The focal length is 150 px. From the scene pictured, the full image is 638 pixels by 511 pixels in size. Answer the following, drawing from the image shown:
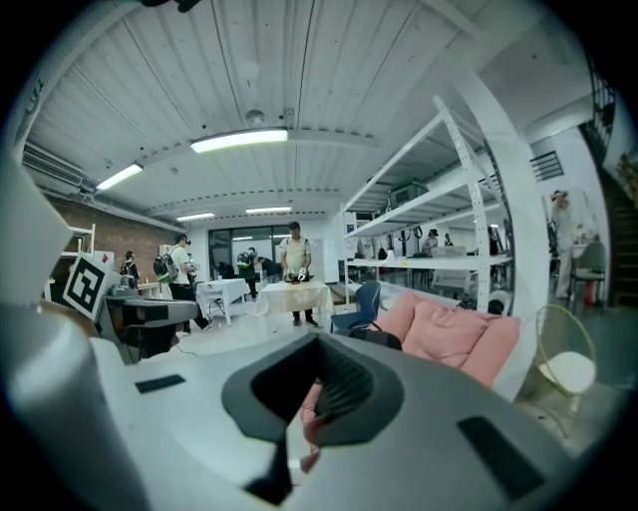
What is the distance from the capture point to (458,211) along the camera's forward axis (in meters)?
1.022

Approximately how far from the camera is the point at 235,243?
4.478 meters

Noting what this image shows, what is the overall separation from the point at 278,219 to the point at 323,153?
9.637 feet

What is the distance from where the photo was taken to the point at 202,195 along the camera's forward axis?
9.974 feet

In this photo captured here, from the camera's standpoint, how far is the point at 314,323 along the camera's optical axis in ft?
7.700

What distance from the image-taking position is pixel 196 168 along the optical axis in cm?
205.6

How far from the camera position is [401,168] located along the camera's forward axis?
1.146 metres

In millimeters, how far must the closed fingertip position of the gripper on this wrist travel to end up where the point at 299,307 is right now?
1707

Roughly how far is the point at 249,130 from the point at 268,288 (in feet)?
6.102

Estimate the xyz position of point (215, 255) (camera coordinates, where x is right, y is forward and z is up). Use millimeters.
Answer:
(-3433, 4361, 63)

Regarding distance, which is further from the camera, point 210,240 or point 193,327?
point 210,240

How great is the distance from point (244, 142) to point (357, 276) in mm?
4960

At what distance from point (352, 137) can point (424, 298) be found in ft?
7.497

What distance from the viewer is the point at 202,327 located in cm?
203.0

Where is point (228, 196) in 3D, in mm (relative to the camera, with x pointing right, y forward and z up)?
(-2341, 3346, 1555)

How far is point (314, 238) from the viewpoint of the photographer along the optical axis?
511.5 centimetres

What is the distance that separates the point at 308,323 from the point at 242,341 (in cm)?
106.7

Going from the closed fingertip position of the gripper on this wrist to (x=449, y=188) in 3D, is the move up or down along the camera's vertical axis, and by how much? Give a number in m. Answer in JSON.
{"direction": "up", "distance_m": 0.425}

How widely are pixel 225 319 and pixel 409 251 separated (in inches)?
287.66

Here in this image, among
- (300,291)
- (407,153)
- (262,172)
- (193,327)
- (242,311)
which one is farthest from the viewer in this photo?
(242,311)

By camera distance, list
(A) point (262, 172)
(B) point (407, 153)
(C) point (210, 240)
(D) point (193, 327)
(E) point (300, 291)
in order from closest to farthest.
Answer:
(B) point (407, 153) → (E) point (300, 291) → (D) point (193, 327) → (A) point (262, 172) → (C) point (210, 240)

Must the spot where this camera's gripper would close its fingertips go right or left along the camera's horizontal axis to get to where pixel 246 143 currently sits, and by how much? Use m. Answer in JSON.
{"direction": "left", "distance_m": 0.868}

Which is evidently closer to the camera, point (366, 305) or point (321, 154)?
point (366, 305)

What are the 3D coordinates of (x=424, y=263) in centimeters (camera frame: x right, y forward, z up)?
(66.7, 85.6, -4.5)

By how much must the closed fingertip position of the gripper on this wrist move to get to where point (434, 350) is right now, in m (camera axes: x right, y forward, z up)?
(0.471, 0.361, -0.331)

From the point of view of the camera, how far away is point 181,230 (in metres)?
4.041

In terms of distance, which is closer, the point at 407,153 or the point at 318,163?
the point at 407,153
